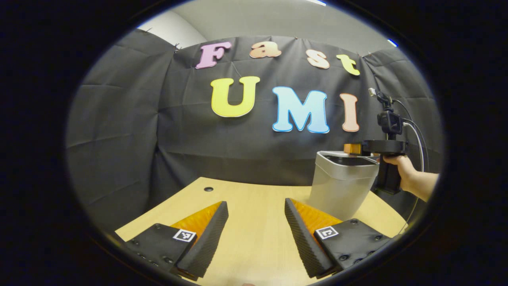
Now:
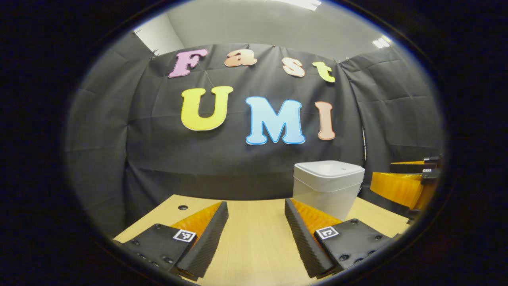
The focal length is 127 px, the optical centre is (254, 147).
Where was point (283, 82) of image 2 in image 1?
[308, 73]
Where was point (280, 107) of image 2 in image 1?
[306, 97]
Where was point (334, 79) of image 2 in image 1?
[358, 72]
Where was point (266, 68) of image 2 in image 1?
[290, 59]
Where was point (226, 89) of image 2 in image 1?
[253, 79]
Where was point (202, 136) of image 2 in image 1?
[231, 123]
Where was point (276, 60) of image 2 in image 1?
[300, 51]
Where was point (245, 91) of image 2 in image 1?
[272, 81]
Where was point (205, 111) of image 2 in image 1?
[234, 99]
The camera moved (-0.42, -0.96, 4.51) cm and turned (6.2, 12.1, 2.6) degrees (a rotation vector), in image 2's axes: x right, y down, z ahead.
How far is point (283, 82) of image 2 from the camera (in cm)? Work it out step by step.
In image 1: (308, 73)
Lens distortion: too large to triangulate
Depth ~ 71.4 cm
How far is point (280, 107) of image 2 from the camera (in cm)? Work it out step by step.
In image 1: (306, 97)
Lens distortion: too large to triangulate
Depth ~ 72.0 cm
